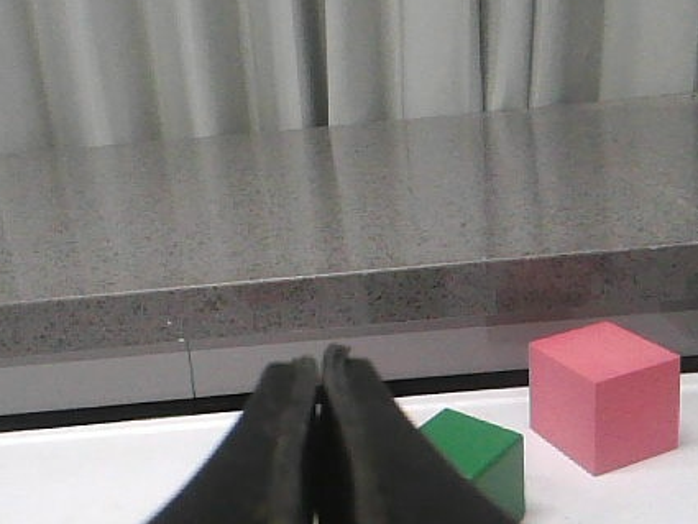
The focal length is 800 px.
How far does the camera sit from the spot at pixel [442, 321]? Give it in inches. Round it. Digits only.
22

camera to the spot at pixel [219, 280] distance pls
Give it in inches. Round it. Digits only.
22

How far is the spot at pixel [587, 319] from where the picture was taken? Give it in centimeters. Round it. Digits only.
56

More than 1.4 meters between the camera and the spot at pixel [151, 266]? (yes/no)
No

